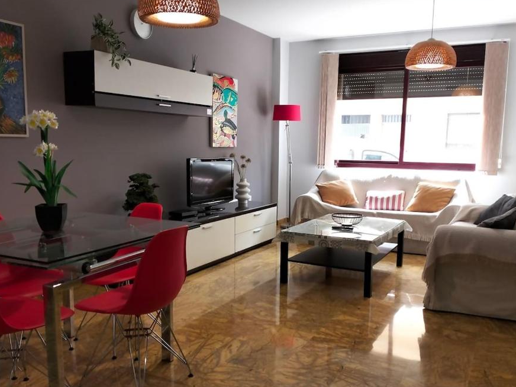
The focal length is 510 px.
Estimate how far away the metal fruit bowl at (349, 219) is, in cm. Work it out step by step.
Edge pixels: (331, 217), (363, 217)
Physical size ≈ 30.1 cm
Size in the image = 363 − 331 = 32 px
Depth = focal length × physical size ÷ size in the image = 510 × 30.1 ÷ 32 = 479.7 cm
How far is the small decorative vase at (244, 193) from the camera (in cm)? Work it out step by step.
Edge pixels: (242, 178), (243, 208)
Physical size ≈ 34.9 cm
Size in the image = √((243 − 242)² + (208 − 178)²) = 30 px
Depth = focal length × physical size ÷ size in the image = 510 × 34.9 ÷ 30 = 593.3 cm
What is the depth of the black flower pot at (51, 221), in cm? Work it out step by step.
Edge pixels: (35, 212), (67, 212)
Physical size ≈ 16.9 cm
Size in the image = 67 − 35 = 32 px
Depth = focal length × physical size ÷ size in the image = 510 × 16.9 ÷ 32 = 269.3 cm
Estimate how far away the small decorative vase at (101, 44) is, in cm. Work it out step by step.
Edge pixels: (90, 43), (108, 47)
Physical size ≈ 14.3 cm
Size in the image = √((108 − 90)² + (47 − 43)²) = 18 px
Depth = focal length × physical size ÷ size in the image = 510 × 14.3 ÷ 18 = 405.2 cm
